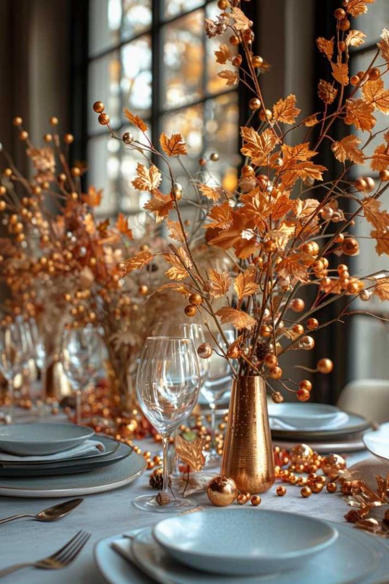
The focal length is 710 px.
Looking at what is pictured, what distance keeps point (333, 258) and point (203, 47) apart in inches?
51.0

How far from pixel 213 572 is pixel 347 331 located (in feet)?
6.15

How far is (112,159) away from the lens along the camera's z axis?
12.9 ft

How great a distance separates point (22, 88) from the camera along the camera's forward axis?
14.2 feet

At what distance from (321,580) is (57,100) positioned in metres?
4.02

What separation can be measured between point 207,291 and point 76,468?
0.94 feet

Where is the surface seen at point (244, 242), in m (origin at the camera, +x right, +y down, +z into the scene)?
(0.06, -0.06, 0.79)

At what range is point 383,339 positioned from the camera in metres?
2.29

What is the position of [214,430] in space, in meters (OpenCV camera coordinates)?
(0.03, 0.23, 1.20)

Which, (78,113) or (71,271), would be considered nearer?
(71,271)

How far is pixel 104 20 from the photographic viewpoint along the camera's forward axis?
402 cm

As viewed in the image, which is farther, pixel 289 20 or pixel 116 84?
pixel 116 84

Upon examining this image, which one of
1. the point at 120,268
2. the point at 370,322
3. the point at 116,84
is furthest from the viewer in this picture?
the point at 116,84

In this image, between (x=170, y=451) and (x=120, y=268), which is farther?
(x=120, y=268)

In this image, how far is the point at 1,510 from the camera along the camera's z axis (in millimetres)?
826

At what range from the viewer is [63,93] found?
4.24m

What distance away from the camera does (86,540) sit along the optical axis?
71cm

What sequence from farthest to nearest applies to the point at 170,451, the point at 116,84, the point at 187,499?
1. the point at 116,84
2. the point at 170,451
3. the point at 187,499

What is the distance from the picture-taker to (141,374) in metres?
0.87

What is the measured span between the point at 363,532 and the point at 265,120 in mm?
489

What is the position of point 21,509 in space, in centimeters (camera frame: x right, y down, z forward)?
(-20, 25, 83)

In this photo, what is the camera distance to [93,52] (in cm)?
410

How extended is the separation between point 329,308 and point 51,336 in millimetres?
948
